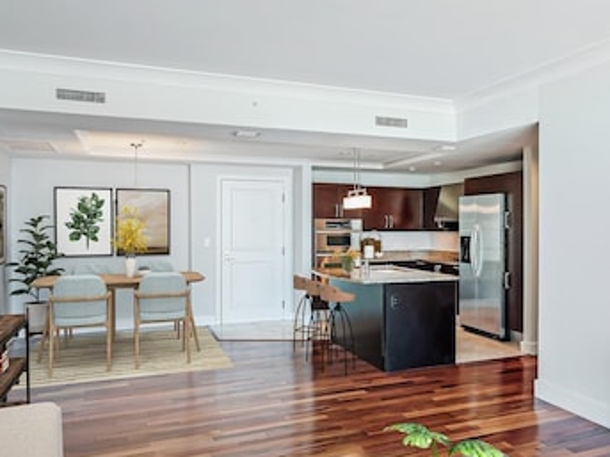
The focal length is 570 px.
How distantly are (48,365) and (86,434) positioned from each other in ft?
7.46

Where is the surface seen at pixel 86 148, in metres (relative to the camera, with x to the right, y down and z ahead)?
(-2.58, -0.95, 7.34)

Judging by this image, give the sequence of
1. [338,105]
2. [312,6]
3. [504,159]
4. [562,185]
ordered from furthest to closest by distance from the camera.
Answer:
[504,159]
[338,105]
[562,185]
[312,6]

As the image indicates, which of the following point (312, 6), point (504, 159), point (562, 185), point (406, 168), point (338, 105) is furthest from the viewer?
point (406, 168)

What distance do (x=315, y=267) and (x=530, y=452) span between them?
18.8 ft

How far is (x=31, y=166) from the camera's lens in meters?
7.91

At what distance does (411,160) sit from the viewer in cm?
784

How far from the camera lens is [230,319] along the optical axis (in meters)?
8.61

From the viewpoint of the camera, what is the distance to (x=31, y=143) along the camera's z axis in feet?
22.5

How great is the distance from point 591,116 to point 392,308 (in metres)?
2.59

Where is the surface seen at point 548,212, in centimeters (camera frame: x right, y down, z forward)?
(195, -13, 437)

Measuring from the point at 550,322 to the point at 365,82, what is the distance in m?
2.50

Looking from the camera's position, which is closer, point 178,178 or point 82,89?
point 82,89

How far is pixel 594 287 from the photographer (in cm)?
385

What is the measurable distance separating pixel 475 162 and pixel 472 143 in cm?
238

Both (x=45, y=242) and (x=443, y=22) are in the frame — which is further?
(x=45, y=242)

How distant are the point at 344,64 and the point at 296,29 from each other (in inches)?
31.6

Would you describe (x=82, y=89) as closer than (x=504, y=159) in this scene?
Yes

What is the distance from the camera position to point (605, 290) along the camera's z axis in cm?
374

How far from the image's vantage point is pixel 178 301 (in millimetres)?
6394

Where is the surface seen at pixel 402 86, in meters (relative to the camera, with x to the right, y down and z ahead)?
(0.86, -1.23, 4.95)

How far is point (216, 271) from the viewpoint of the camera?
8.56 metres

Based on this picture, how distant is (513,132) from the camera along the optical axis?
16.3 ft
